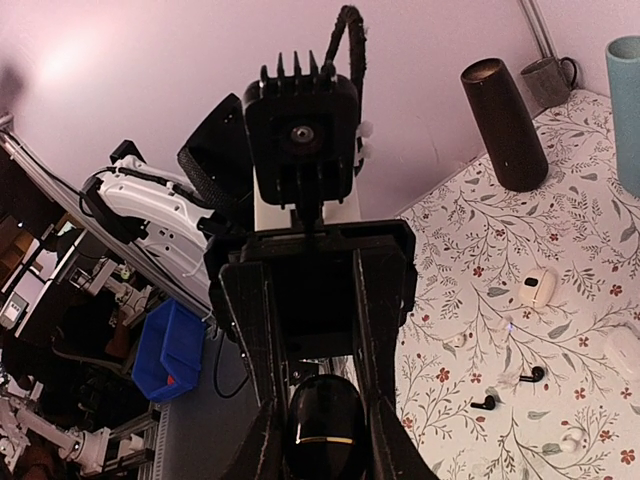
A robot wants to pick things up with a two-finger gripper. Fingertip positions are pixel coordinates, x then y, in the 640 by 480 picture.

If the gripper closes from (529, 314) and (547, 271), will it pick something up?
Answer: Yes

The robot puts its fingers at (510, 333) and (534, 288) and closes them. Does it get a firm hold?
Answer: No

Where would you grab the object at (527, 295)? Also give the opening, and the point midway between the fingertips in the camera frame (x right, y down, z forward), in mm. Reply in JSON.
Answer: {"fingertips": [[515, 286], [564, 295]], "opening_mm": 71, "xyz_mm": [281, 68, 376]}

